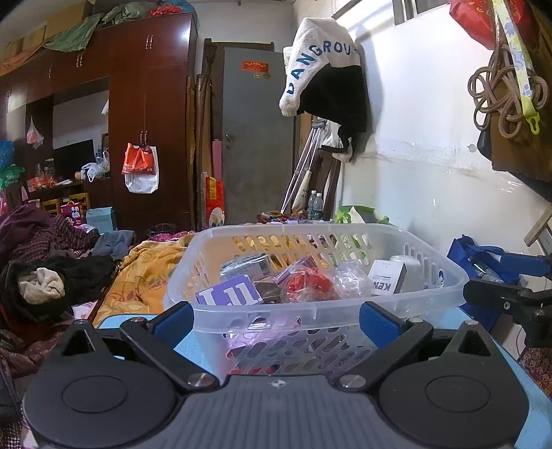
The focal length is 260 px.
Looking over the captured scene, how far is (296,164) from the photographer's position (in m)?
2.691

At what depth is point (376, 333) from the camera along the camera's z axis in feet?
0.375

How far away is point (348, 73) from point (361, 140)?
1.289 ft

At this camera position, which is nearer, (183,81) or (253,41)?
(183,81)

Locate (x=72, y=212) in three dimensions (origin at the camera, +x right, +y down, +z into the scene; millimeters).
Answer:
(-1921, -319, 1855)

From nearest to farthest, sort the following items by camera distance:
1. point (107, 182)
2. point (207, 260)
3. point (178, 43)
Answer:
point (207, 260)
point (178, 43)
point (107, 182)

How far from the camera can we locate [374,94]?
3.620 ft

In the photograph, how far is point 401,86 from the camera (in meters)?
0.885

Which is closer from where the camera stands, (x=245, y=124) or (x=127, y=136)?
(x=127, y=136)

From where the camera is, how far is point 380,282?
24.3cm

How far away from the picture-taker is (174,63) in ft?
5.788

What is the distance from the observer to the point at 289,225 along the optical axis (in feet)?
1.132

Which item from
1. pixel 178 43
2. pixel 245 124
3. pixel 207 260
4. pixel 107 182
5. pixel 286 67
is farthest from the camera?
pixel 245 124

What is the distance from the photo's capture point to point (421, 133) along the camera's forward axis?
2.756ft

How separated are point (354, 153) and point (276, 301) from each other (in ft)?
4.585

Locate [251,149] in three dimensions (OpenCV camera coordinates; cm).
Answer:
(-25.4, -100.8, 255.3)

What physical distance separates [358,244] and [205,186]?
7.602 ft

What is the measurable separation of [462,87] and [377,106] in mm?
563

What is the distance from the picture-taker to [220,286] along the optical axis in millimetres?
237

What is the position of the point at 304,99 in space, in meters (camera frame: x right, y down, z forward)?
(0.139, -0.707, 1.097)

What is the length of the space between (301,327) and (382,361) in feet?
0.385

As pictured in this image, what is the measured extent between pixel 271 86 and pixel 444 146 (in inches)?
85.16

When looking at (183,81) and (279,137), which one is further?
(279,137)
